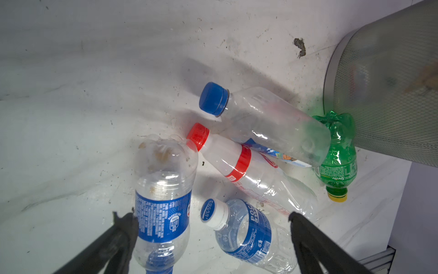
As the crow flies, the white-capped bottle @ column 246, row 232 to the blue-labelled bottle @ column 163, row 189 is 11.8 centimeters.
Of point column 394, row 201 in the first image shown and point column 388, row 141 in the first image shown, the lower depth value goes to point column 388, row 141 in the first image shown.
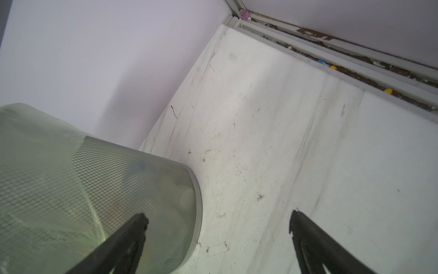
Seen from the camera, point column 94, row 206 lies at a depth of 16.9 centimeters.
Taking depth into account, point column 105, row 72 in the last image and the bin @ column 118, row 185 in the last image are 34.9 centimeters apart.
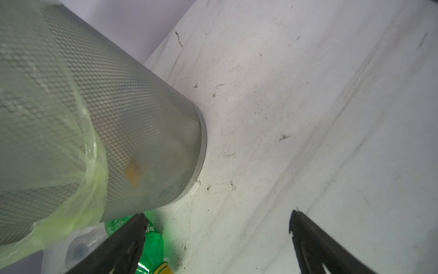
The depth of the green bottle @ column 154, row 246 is 24.6 centimeters.
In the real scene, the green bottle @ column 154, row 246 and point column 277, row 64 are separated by 33.3 centimeters, point to point.
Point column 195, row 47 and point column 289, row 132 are 27.7 centimeters apart.
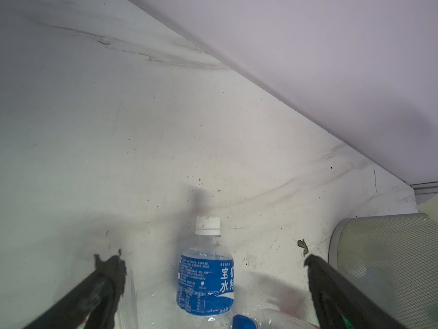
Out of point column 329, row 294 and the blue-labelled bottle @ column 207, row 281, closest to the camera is point column 329, row 294.
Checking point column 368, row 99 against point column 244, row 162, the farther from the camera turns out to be point column 368, row 99.
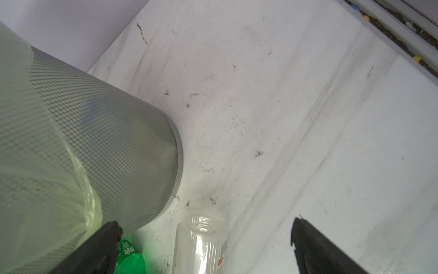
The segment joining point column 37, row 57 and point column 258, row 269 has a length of 32.9 centimeters.
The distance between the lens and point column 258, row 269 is 25.6 centimeters.
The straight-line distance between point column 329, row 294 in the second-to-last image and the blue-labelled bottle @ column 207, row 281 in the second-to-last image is 13.7 centimeters.
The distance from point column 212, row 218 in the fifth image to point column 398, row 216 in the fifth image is 21.3 centimeters.
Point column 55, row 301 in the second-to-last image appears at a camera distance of 17.5 centimeters.
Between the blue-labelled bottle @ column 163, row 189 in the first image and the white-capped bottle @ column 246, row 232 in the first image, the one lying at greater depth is the white-capped bottle.
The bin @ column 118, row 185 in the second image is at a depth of 21.0 centimeters.
